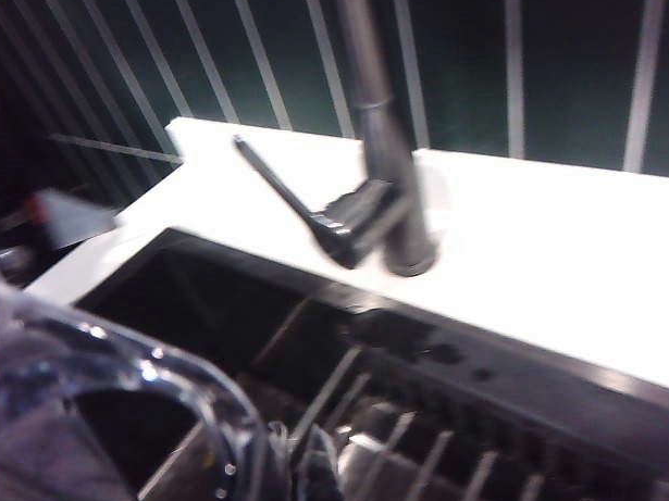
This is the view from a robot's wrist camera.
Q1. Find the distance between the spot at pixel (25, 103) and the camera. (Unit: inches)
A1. 34 in

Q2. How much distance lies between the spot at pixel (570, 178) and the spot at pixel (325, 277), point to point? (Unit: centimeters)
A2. 20 cm

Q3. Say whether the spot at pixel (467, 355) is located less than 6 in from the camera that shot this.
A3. No

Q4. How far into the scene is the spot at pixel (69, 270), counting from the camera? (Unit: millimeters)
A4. 521 mm

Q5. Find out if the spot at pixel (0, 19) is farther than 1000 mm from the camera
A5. No

